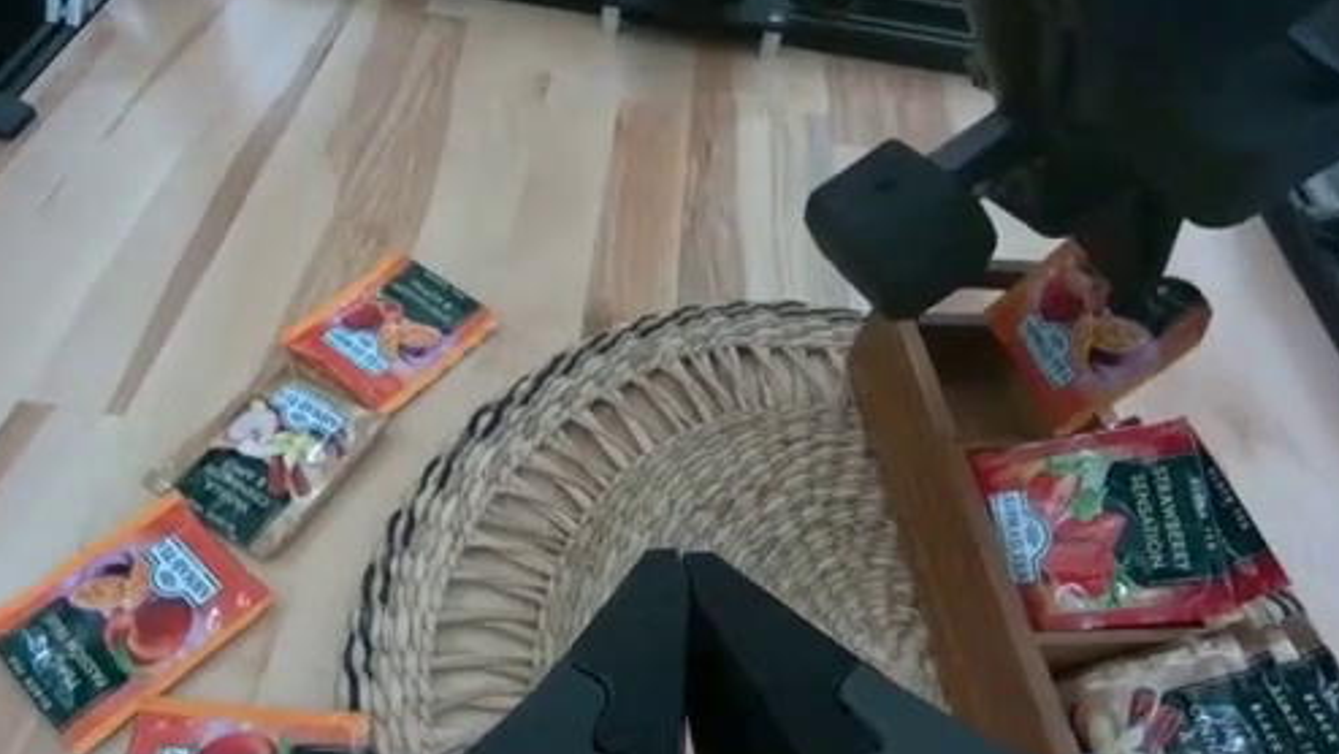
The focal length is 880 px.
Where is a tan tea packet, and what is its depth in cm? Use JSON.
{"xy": [258, 467], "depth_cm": 34.4}
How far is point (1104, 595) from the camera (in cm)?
28.7
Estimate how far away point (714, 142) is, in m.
0.512
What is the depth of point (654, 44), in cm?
57.0
